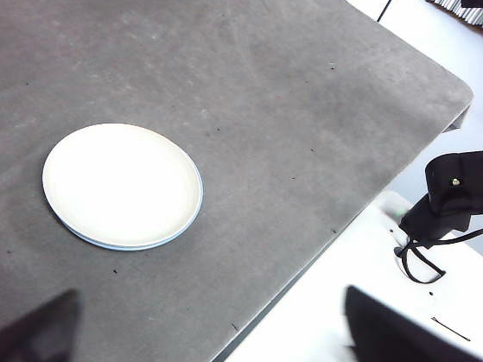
the white plate depth estimate: 0.535 m.
breadth of the white plate: 0.206 m.
